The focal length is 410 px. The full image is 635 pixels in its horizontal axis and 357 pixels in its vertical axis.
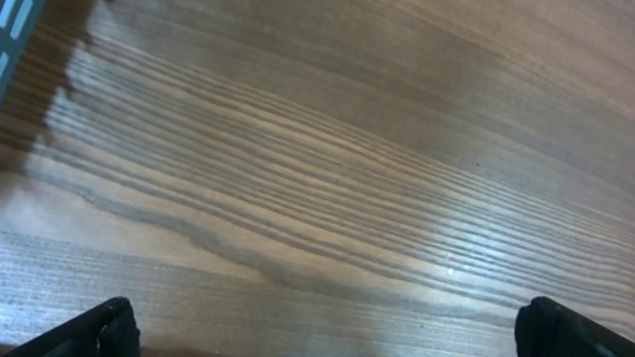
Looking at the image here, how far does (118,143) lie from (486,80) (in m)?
0.335

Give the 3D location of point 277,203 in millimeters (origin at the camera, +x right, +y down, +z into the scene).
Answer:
(-33, 21, 336)

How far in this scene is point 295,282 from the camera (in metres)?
0.341

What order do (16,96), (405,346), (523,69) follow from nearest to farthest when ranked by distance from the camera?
1. (16,96)
2. (405,346)
3. (523,69)

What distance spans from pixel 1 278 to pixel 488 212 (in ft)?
1.325

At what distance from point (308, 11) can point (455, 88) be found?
0.156m

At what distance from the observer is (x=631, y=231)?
1.479 ft

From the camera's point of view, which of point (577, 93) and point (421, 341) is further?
point (577, 93)

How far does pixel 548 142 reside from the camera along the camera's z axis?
41.6 cm

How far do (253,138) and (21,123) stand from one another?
6.30 inches

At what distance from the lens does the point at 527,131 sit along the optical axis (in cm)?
40.8

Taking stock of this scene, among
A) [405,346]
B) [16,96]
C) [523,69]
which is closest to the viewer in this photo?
[16,96]

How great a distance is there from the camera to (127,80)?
0.997 ft

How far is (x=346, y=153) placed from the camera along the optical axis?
1.157 feet

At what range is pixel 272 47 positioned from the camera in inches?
13.15

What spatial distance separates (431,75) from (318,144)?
0.131 m

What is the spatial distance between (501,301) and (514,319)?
26mm

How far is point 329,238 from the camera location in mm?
348

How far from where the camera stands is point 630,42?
451 millimetres

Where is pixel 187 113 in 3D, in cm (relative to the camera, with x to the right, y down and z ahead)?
(-10.0, -5.0, 31.6)

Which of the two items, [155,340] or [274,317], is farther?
[274,317]

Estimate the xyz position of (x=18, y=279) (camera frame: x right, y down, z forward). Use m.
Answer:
(-0.207, 0.070, 0.286)

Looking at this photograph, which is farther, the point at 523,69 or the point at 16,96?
the point at 523,69
